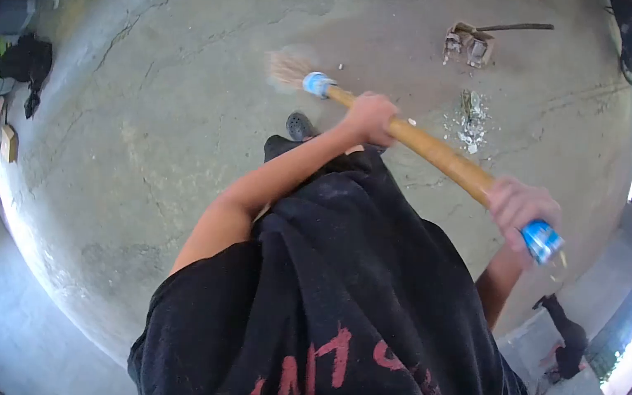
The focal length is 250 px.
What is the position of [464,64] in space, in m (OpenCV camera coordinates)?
(0.788, -0.722, 1.052)

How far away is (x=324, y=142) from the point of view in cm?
35.3

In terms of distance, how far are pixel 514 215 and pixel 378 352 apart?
0.571 feet

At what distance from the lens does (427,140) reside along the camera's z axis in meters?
0.306

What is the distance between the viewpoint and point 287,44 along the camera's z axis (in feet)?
3.288

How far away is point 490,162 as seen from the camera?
1287mm

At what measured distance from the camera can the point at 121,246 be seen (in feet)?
4.146

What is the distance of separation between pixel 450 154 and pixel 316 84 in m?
0.446

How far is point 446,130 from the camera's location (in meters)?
1.213

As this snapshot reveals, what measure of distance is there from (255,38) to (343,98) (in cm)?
77.3

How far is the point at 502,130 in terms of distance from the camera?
1.201 meters

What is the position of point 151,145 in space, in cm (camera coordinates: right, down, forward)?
(-87.7, -27.9, 112.9)

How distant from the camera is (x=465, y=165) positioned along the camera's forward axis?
25.1 cm

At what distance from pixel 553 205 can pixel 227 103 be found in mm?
1238

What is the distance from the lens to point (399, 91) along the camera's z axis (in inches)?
44.48

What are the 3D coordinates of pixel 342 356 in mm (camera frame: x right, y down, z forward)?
(15, 89, 122)
